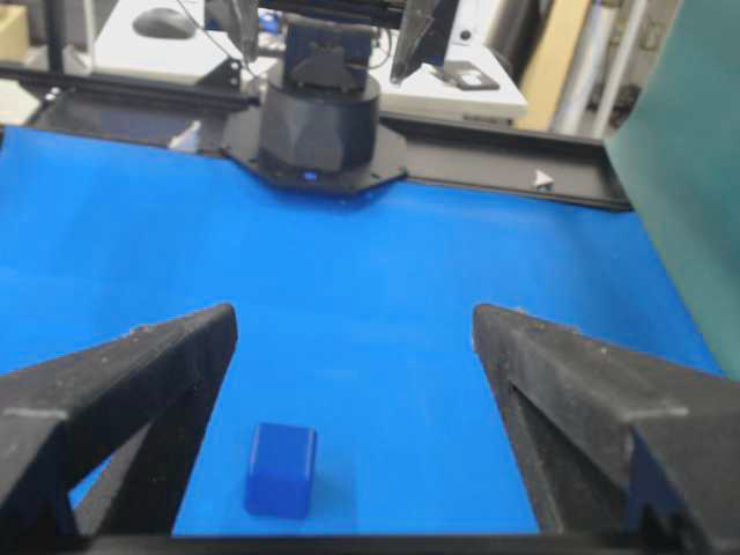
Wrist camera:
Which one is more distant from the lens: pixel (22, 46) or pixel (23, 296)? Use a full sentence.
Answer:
Given pixel (22, 46) and pixel (23, 296), the farther one from the lens is pixel (22, 46).
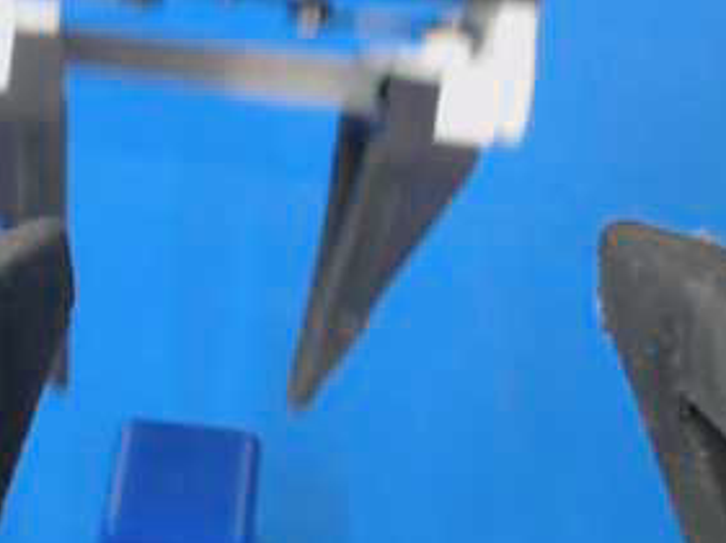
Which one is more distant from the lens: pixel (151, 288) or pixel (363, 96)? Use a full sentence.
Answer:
Given pixel (151, 288) and pixel (363, 96), the farther one from the lens is pixel (151, 288).
